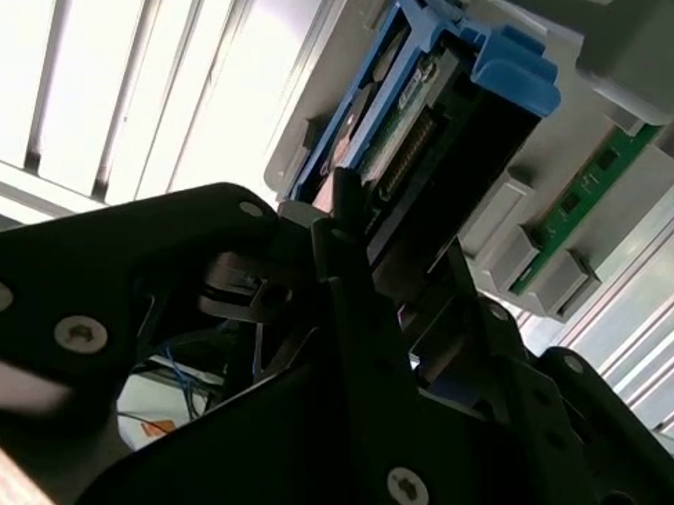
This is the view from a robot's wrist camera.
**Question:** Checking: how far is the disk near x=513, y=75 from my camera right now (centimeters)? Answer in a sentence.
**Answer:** The camera is 10.9 centimetres from the disk near x=513, y=75.

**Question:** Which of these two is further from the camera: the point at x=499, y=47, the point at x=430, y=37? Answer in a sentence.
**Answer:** I think the point at x=430, y=37.

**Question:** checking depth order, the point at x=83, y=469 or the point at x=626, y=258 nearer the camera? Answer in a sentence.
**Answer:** The point at x=83, y=469 is closest.

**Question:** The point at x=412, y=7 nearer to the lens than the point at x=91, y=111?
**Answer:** Yes.

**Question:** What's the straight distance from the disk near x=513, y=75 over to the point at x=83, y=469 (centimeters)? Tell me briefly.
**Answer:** Looks like 10.0 centimetres.

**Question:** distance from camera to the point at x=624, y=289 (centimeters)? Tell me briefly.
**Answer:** Approximately 34.7 centimetres.

